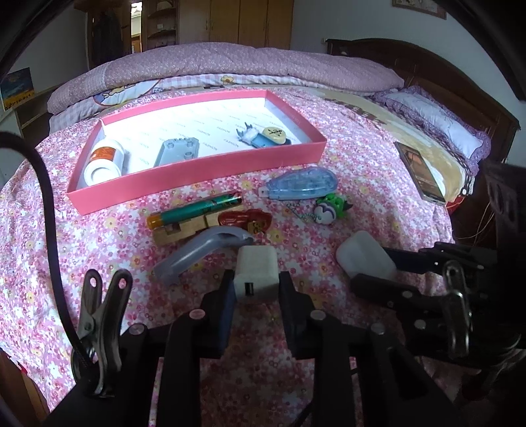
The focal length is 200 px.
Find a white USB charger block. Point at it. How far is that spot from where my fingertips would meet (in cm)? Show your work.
Where the fingertips would meet: pixel (254, 276), depth ≈ 13.1 cm
White USB charger block: pixel (255, 273), depth ≈ 10.9 cm
Forward = object depth − fingertip depth = 10.9 − 13.1 = -2.2 cm
Right of the fingertips ≈ 0.1 cm
Down from the fingertips ≈ -0.8 cm
Distance = √(forward² + right² + down²) = √((-2.2)² + 0.1² + (-0.8)²) = 2.3 cm
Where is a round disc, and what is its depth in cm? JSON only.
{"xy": [266, 135], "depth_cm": 22.8}
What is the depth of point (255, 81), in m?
0.679
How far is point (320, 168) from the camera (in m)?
0.198
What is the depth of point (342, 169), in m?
0.233
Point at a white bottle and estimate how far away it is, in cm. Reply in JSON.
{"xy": [105, 161], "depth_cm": 14.2}
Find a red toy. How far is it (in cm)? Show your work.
Pixel: (247, 220)
Edges: (218, 221), (271, 221)
Size in pixels = 271 − 218 = 53 px
True size ≈ 4.2 cm
Depth = focal length × true size ÷ size in pixels = 200 × 4.2 ÷ 53 = 15.8 cm
